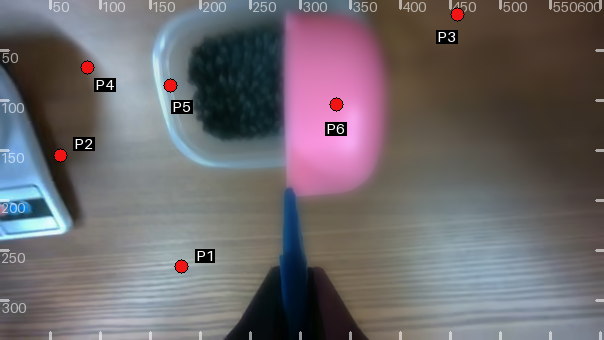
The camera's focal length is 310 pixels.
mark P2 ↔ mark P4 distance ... 10.1 cm.
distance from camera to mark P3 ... 26.4 cm.
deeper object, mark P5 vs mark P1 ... Mark P1.
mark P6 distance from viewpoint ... 15.2 cm.
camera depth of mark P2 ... 32.5 cm.
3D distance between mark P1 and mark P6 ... 29.8 cm.
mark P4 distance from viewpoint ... 29.7 cm.
